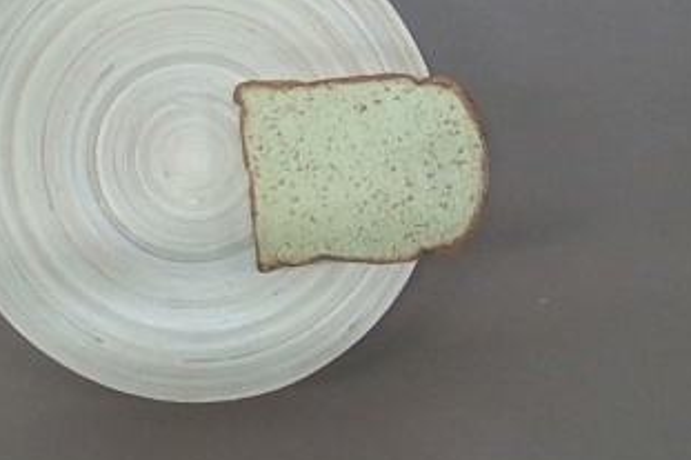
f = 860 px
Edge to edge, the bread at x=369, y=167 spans 5 in.
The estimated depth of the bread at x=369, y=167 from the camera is 20 in.
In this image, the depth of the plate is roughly 21 in.
